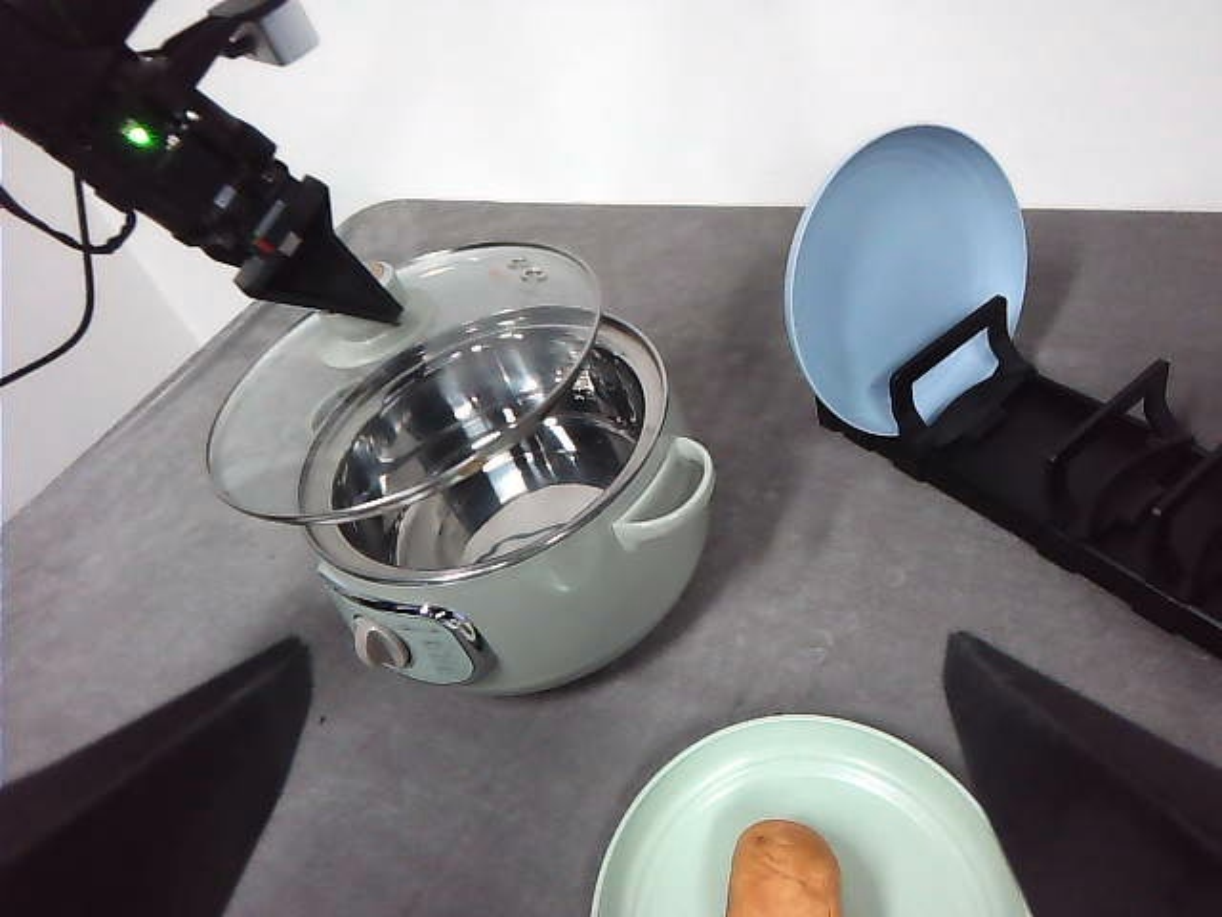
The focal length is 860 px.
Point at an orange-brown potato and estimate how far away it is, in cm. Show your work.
Location: (783, 872)
Edges: (732, 868), (839, 868)
Size in pixels = 839 − 732 = 107 px
Physical size ≈ 4.8 cm
Distance = focal length × physical size / size in pixels = 860 × 4.8 / 107 = 38.6 cm
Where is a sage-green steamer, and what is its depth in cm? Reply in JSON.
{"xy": [518, 495], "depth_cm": 63.1}
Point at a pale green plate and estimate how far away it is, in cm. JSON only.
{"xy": [841, 772], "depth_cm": 45.2}
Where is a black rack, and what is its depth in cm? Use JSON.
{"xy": [1070, 478], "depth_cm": 53.9}
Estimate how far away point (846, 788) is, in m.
0.45
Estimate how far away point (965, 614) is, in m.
0.51
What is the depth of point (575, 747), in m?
0.51
